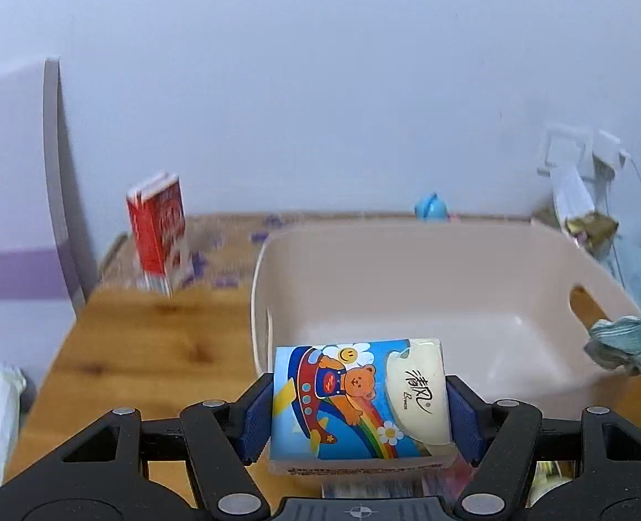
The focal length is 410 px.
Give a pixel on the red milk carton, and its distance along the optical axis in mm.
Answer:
[158,231], 432 mm

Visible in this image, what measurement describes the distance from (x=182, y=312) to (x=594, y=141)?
2.309ft

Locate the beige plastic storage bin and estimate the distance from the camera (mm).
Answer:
(418, 276), 400 mm

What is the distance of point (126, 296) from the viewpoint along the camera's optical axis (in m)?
0.472

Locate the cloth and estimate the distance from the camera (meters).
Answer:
(640, 348), 0.151 meters

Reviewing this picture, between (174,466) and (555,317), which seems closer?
(174,466)

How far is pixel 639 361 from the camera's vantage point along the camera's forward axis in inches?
5.97

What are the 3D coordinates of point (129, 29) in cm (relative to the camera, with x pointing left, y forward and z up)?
(29.2, 49.8, 34.5)

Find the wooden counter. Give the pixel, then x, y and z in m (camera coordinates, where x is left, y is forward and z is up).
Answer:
(140,332), at (0.199, 0.420, -0.075)

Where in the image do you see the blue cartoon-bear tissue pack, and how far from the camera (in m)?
[359, 401], 0.128 m

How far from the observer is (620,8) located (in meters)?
0.461

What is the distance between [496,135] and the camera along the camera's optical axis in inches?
23.68

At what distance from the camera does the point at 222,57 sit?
53.4 cm

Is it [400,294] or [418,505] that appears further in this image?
[400,294]

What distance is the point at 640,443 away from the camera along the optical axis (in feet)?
0.205

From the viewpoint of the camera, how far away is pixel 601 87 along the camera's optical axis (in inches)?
21.40

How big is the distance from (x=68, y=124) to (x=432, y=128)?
59.1 cm

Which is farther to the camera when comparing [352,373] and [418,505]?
[352,373]

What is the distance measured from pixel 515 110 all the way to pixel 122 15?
627 millimetres

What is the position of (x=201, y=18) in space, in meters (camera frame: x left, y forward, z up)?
(0.178, 0.501, 0.345)

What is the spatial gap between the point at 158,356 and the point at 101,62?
18.02 inches

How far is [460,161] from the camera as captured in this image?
2.051 ft
